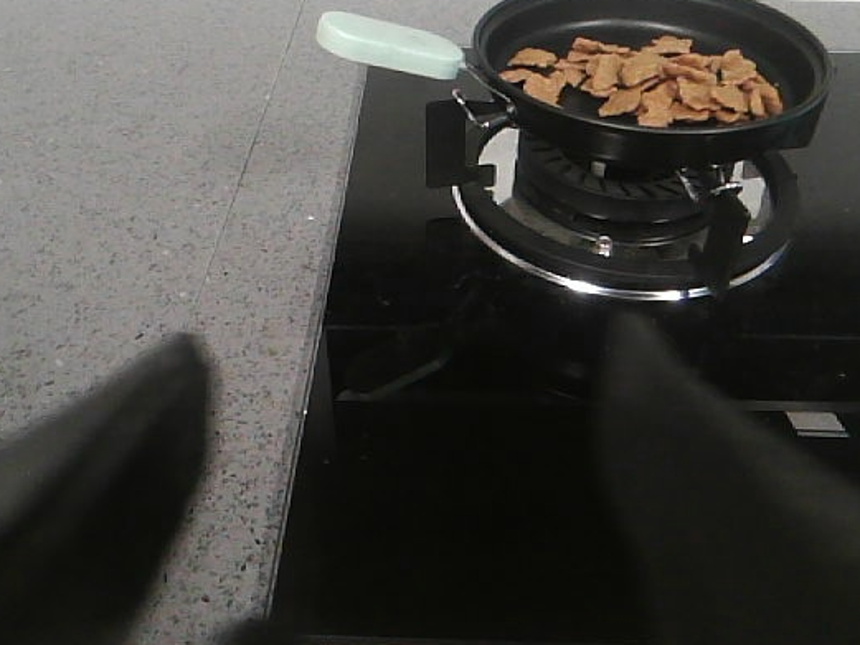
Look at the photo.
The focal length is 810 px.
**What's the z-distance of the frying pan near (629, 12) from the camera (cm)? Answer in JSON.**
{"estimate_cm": 45.7}

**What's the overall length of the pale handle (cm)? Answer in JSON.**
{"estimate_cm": 6.2}

